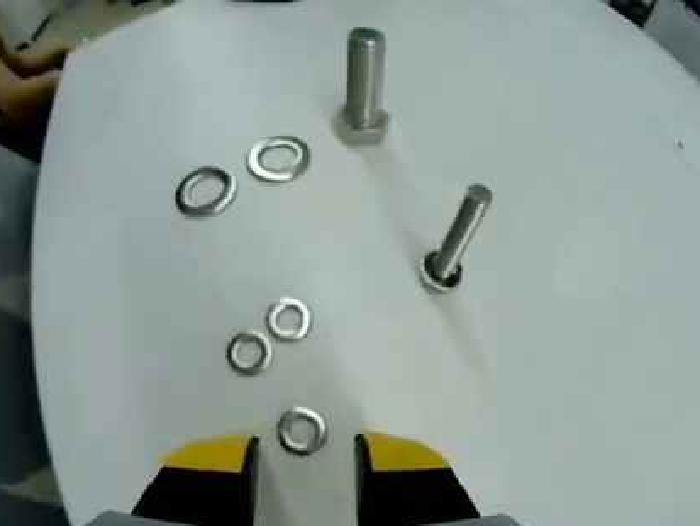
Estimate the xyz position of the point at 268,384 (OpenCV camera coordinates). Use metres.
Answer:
(-0.032, 0.049, 0.137)

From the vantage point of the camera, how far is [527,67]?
0.916ft

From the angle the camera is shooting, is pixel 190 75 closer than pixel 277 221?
No

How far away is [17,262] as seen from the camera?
17.0 cm

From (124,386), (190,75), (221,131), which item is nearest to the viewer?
(124,386)

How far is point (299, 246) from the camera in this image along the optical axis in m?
0.169

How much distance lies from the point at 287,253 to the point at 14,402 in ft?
0.605

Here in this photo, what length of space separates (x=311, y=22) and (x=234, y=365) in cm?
32.2

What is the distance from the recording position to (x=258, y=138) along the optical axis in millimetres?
207

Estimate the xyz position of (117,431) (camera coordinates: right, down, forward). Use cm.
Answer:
(-9.9, 7.4, 12.0)

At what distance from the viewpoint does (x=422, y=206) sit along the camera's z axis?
0.185 meters

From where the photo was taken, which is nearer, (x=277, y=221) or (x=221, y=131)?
(x=277, y=221)

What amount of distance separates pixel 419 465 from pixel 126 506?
0.124m

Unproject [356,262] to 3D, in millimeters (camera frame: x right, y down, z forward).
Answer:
(3, 0, 167)

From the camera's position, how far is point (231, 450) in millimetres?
85

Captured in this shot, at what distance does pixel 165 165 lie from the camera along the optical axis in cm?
19.6

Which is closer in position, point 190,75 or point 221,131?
point 221,131

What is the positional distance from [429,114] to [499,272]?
11.9 cm

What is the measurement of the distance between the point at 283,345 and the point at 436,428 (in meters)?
0.073

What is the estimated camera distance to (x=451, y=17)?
324 mm

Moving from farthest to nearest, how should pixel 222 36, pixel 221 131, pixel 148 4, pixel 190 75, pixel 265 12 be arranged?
pixel 148 4, pixel 265 12, pixel 222 36, pixel 190 75, pixel 221 131

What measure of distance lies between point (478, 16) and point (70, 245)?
0.467 metres

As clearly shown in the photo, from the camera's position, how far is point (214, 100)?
8.99 inches
